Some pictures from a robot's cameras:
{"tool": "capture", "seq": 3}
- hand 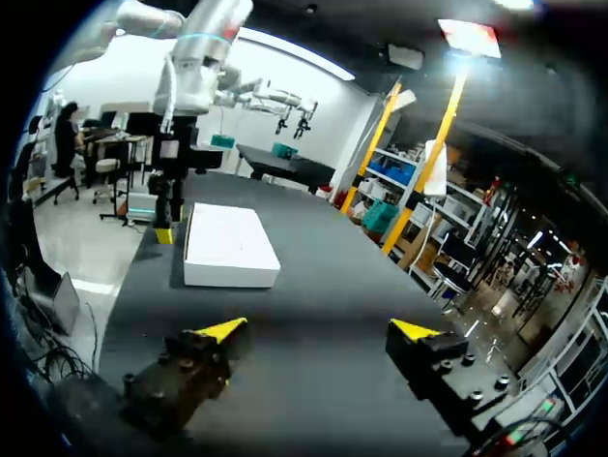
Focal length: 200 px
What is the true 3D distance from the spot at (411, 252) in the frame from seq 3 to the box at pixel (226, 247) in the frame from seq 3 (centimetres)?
248.9 cm
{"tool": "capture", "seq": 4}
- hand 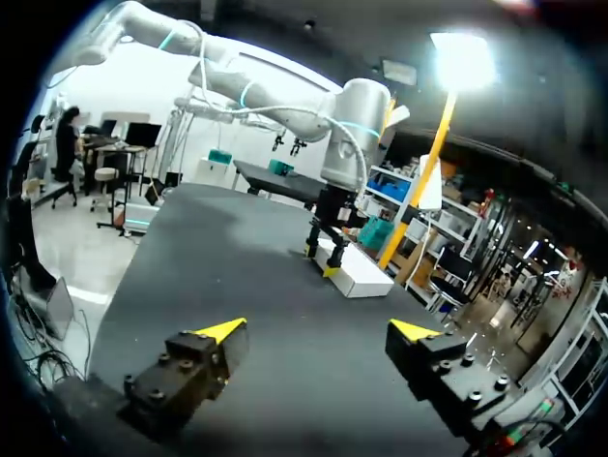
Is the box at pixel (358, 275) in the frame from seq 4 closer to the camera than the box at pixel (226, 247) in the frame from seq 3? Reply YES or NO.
NO
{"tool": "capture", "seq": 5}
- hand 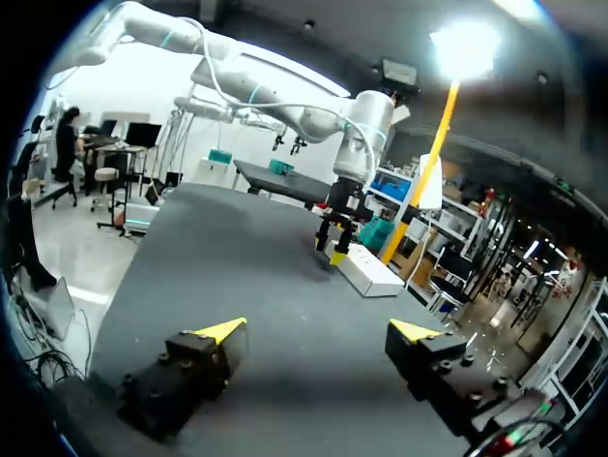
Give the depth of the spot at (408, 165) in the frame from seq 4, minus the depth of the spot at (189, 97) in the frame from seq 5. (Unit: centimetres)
182.7 cm
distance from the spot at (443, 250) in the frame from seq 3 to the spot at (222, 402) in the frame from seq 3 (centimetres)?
169.6 cm
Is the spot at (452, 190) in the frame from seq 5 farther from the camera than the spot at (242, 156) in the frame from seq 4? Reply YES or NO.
NO
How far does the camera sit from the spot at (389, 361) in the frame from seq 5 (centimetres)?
25.3 cm
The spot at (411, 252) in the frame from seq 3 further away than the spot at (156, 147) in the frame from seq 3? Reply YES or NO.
YES
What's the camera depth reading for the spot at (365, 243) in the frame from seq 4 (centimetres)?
283.3 cm
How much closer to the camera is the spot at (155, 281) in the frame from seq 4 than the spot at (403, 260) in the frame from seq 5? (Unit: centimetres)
238.2 cm
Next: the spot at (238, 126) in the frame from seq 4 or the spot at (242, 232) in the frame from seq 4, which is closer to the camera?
the spot at (242, 232) in the frame from seq 4
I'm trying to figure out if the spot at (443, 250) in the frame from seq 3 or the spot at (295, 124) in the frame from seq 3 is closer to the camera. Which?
the spot at (443, 250) in the frame from seq 3
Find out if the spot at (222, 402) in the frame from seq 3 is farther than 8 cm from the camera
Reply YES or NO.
YES
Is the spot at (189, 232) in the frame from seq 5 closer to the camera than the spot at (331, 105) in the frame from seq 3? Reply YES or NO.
YES
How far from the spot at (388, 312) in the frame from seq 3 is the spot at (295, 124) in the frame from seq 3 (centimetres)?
319.4 cm
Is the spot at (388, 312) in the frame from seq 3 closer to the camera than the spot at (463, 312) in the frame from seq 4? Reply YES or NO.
YES
